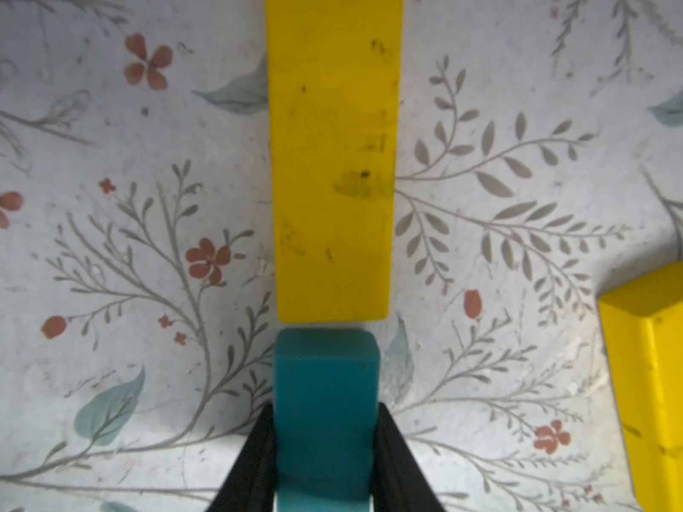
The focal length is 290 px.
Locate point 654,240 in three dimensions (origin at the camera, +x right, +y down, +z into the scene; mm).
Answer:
(98, -5, 98)

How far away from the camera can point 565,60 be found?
8.2 centimetres

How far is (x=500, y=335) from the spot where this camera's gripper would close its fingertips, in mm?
64

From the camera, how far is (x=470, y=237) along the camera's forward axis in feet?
0.29

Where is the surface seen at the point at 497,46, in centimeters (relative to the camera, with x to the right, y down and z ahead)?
(4.1, -5.2, 7.9)

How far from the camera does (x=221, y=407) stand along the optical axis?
0.294 ft

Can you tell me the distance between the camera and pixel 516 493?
114mm

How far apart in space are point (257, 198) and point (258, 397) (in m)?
0.06

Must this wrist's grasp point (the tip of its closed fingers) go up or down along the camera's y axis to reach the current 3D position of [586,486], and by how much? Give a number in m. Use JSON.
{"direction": "down", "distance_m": 0.033}

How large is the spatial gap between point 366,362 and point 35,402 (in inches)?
4.03

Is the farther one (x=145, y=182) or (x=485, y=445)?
(x=485, y=445)

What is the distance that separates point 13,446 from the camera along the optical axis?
83mm

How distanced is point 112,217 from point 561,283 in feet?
0.45

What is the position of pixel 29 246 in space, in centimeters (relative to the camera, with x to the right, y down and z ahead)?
(-8.6, -0.3, 7.2)

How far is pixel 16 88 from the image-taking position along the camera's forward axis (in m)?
0.06

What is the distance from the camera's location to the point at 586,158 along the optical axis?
8.9cm

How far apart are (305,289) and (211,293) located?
0.102ft

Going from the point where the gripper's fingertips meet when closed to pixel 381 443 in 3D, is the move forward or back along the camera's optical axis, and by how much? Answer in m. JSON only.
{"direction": "back", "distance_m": 0.018}

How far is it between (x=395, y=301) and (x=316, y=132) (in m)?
0.05

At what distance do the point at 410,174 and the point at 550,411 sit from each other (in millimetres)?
95

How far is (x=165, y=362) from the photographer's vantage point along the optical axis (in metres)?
0.08

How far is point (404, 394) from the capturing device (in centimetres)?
9.8

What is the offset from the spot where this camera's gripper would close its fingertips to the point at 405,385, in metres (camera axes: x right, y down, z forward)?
(0.028, -0.010, 0.003)

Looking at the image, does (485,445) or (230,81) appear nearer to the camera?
(230,81)
